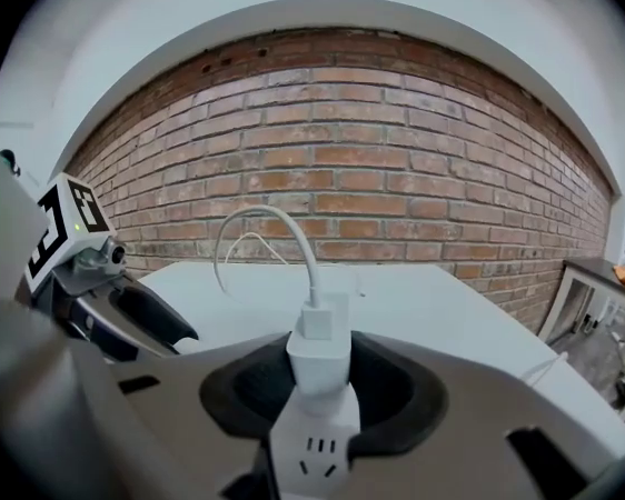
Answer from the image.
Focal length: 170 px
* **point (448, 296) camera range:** 0.253 meters
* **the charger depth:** 0.088 meters
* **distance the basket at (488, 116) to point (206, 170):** Not in the image
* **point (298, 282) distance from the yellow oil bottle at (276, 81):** Not in this picture
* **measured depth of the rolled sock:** Not in this picture
